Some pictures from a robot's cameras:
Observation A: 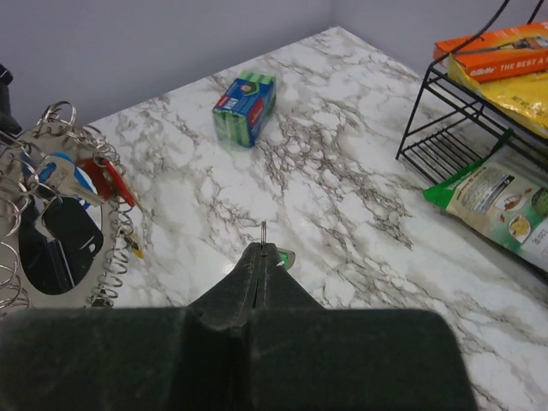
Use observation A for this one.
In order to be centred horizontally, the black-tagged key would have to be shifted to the right.
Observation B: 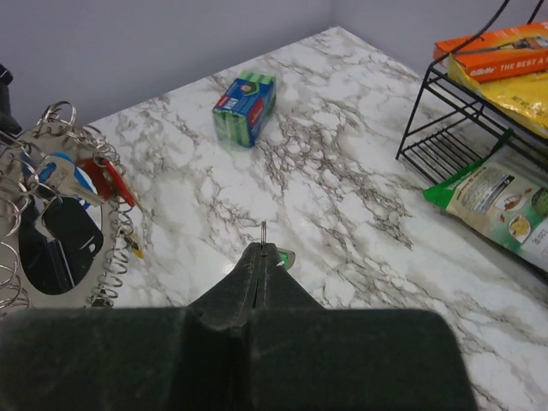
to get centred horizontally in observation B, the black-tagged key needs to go right.
